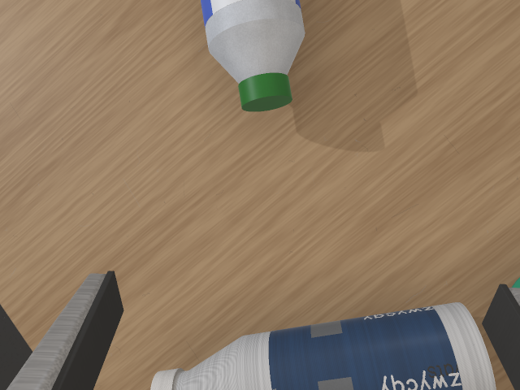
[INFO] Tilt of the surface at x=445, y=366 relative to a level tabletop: 12 degrees
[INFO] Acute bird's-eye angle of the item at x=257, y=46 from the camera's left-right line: 81 degrees
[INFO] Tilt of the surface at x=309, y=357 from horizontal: 40 degrees
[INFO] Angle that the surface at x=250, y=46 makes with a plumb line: 56 degrees
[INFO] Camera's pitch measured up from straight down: 8 degrees
